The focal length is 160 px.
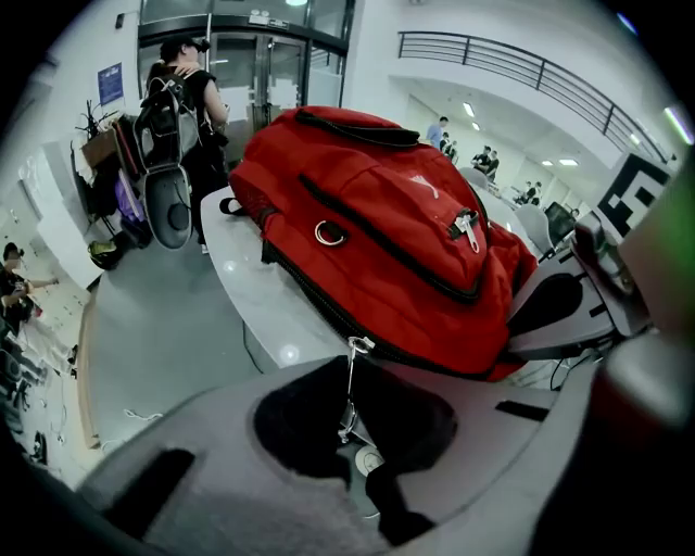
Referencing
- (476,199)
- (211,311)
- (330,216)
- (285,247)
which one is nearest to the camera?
(285,247)

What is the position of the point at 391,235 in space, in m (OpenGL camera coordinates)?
(0.037, 0.036, -0.132)

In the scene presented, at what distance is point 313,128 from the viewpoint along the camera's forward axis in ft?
0.418

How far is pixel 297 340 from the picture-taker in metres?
0.119

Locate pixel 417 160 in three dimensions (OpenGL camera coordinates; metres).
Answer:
(0.105, 0.177, -0.203)

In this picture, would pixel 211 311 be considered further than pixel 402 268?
Yes

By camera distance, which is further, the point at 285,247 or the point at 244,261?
the point at 244,261

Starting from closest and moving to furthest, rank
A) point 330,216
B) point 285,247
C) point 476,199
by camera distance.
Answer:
point 285,247, point 330,216, point 476,199

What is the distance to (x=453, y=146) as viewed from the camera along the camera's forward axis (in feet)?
10.167

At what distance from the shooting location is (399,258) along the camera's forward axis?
13.9cm

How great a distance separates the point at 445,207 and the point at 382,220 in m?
0.074

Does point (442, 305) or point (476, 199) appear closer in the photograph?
point (442, 305)

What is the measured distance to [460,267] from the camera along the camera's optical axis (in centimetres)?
12.9

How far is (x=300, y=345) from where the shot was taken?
11.7cm

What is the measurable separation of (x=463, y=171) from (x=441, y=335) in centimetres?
151.6

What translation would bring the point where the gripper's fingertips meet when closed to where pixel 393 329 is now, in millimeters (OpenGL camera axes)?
(25, 17, -3)

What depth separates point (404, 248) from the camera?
0.131 m

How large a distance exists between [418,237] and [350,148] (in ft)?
0.375

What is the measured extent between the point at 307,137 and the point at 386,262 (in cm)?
14.7

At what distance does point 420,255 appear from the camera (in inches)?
5.08

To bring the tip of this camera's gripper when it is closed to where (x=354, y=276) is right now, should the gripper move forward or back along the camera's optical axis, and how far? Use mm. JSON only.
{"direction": "forward", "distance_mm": 27}

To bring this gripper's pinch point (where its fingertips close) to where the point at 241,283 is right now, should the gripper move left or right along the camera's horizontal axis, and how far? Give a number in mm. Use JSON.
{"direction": "left", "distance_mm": 111}

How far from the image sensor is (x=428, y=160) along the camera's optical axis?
20.5 centimetres

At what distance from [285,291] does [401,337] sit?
10.6cm

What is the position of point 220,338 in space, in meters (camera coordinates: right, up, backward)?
(-0.692, -0.329, -0.742)

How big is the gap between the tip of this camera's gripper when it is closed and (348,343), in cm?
1.4

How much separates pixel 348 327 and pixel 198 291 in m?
1.266
